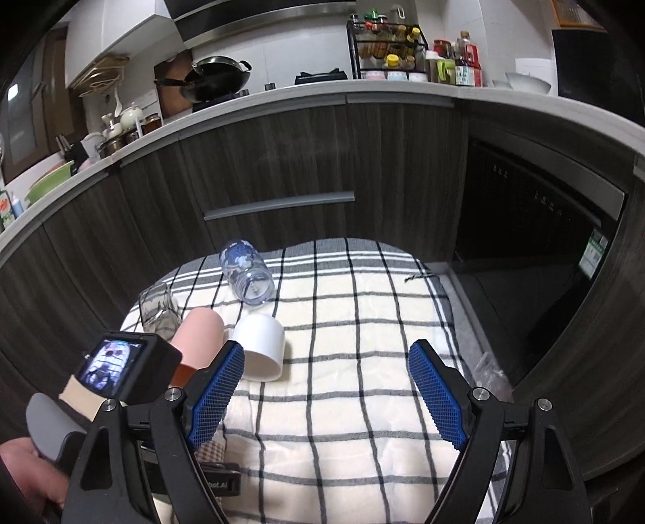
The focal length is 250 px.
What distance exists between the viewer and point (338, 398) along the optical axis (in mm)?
250

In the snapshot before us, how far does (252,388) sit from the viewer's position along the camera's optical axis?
26.8 centimetres

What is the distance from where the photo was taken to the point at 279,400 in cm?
25.6

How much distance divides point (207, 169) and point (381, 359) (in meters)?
0.83

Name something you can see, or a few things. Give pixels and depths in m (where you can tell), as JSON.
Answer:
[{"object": "clear blue-printed jar", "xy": [246, 274]}, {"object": "white cup", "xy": [261, 346], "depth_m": 0.245}, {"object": "cloth", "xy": [363, 403], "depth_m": 0.242}]

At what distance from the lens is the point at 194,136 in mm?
664

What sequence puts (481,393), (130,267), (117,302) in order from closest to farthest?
(481,393), (117,302), (130,267)

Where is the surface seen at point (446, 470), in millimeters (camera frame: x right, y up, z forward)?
(117, -187, 163)

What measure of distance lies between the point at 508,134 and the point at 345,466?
0.73m

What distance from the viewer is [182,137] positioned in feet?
2.17

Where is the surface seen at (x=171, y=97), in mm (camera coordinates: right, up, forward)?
(-874, 1020, 921)

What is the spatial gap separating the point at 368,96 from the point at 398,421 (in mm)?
796

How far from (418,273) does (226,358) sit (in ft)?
1.16

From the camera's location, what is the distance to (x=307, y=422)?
0.23m

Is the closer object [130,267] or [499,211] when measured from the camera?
[499,211]

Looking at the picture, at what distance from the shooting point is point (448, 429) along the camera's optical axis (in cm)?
6.6

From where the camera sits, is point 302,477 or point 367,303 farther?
point 367,303

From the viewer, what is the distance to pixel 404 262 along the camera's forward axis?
1.365 ft
